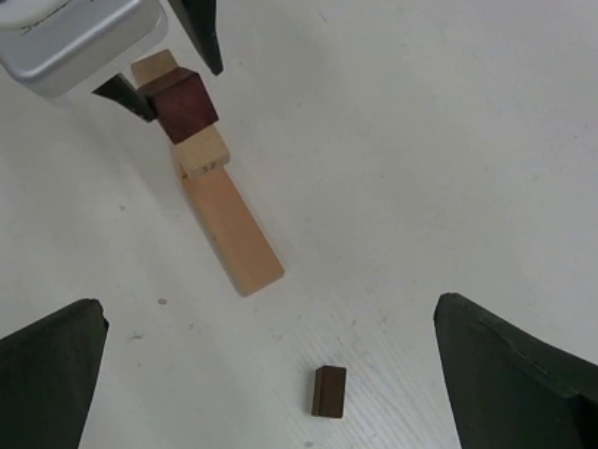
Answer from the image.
Ranking the surface at (x=437, y=132) and the surface at (x=171, y=380) by depth, the farther comes out as the surface at (x=437, y=132).
Between the surface at (x=518, y=129) and the surface at (x=144, y=404), the more distant from the lens is the surface at (x=518, y=129).
Straight-line distance, the surface at (x=465, y=192) to the surface at (x=144, y=404): 10.4 inches.
The distance between the lens and the surface at (x=123, y=361) is 14.1 inches.
The depth at the surface at (x=465, y=192) is 16.7 inches.
The estimated depth of the surface at (x=461, y=176) from the camera is 16.8 inches.
The surface at (x=437, y=132) and the surface at (x=171, y=380) sit about 10.2 inches from each other.
Measured point to point, the surface at (x=518, y=129) and the surface at (x=461, y=176) are 2.5 inches apart.
